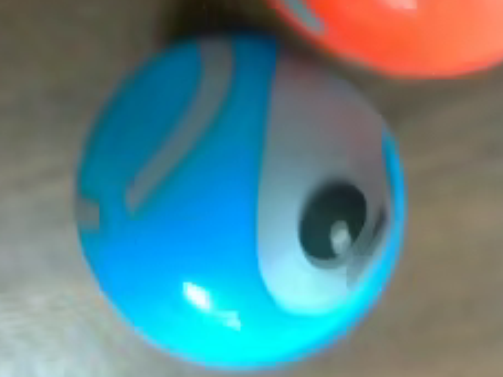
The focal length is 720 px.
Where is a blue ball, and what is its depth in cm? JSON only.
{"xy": [239, 188], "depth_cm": 10.7}
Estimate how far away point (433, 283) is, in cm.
17.5
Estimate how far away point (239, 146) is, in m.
0.109
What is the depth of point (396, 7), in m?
0.096
